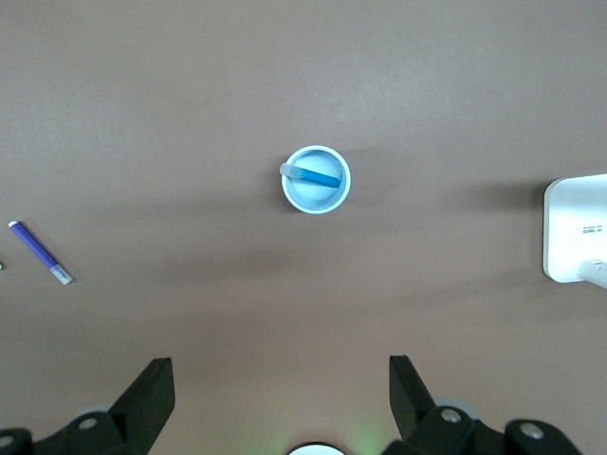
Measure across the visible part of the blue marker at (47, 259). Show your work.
Actual size ≈ 13.1 cm
Edges: (12, 222), (68, 282)
Size in the image = sqrt((68 - 12)^2 + (282 - 222)^2) = 82 px
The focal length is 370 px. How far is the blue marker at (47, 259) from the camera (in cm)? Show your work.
Distance = focal length * actual size / size in the image = 370 * 13.1 / 82 = 59.1 cm
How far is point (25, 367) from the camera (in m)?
0.67
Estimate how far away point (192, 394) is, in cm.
67.6
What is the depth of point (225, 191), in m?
0.59
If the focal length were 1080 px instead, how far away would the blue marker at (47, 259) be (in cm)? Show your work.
Distance = focal length * actual size / size in the image = 1080 * 13.1 / 82 = 172.5 cm
